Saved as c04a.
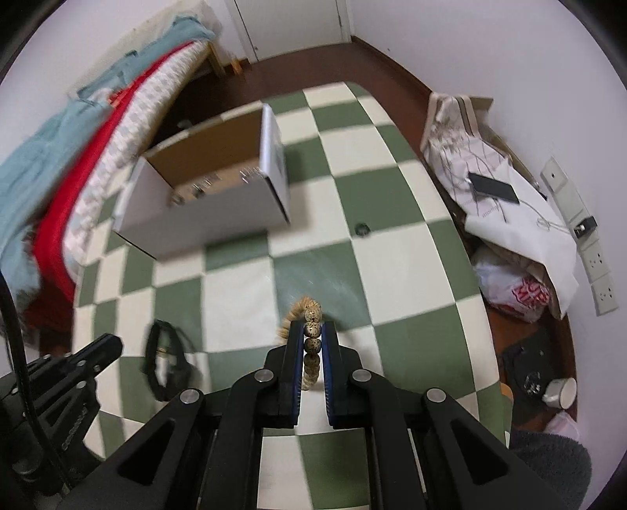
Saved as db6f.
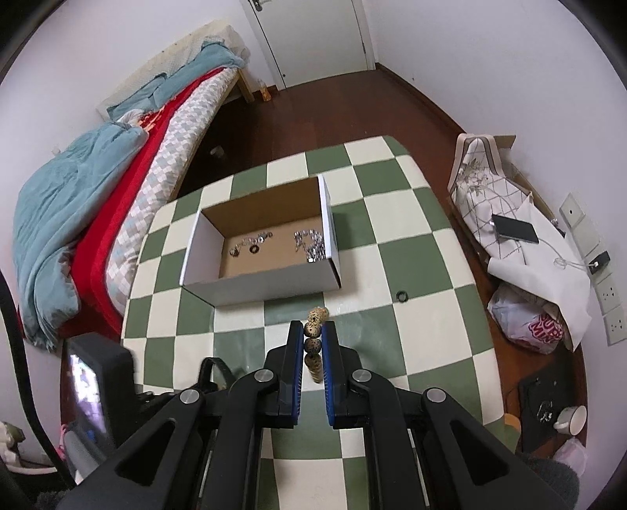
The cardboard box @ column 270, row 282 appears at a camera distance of 260 mm.
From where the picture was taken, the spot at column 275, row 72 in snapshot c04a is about 1345 mm away.
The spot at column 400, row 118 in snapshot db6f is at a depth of 1153 mm.
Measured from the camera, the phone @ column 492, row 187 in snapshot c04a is 469 mm away.
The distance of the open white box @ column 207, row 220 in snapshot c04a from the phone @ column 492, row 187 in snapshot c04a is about 640 mm.
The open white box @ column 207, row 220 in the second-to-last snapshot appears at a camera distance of 210 mm.
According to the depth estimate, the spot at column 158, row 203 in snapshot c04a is 269 mm from the camera.
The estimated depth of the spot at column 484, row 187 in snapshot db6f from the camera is 562 mm.
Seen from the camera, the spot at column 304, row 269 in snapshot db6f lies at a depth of 236 mm.
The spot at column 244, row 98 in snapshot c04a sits 1232 mm from the camera.
